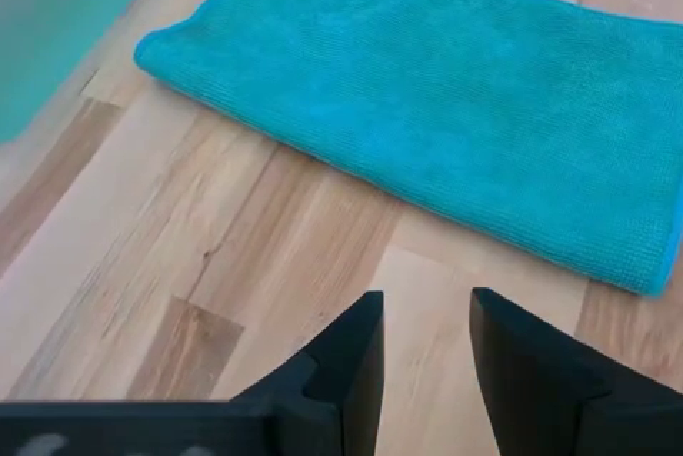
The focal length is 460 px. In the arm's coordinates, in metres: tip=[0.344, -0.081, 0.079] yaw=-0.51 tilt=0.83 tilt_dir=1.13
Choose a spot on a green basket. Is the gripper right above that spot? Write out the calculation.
Green basket: pixel (6, 45)
Where the gripper would land: (423, 375)
Gap right in the picture ≈ -0.240 m
Gap up in the picture ≈ 0.189 m
Picture right, in the arm's axes = (cos(yaw), sin(yaw)) = (cos(-0.51), sin(-0.51)) = (0.873, -0.488)
Picture up, in the arm's axes = (-sin(yaw), cos(yaw)) = (0.488, 0.873)
Move = gap right × picture right + gap up × picture up = -0.240 × (0.873, -0.488) + 0.189 × (0.488, 0.873) = (-0.117, 0.282) m
Target = tip + move = (0.344, -0.081) + (-0.117, 0.282) = (0.227, 0.201) m
Length of the move = √((-0.117)² + 0.282²) = 0.305 m
Lined up (within 0.02 m)? 0.305 ≥ 0.02, so no
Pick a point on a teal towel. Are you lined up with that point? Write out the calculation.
Teal towel: pixel (449, 103)
Where the gripper would land: (423, 375)
Gap right in the picture ≈ 0.018 m
Gap up in the picture ≈ 0.132 m
Picture right, in the arm's axes = (cos(yaw), sin(yaw)) = (cos(-0.51), sin(-0.51)) = (0.873, -0.488)
Picture up, in the arm's axes = (-sin(yaw), cos(yaw)) = (0.488, 0.873)
Move = gap right × picture right + gap up × picture up = 0.018 × (0.873, -0.488) + 0.132 × (0.488, 0.873) = (0.080, 0.106) m
Target = tip + move = (0.344, -0.081) + (0.080, 0.106) = (0.424, 0.025) m
Length of the move = √(0.080² + 0.106²) = 0.133 m
Lined up (within 0.02 m)? 0.133 ≥ 0.02, so no
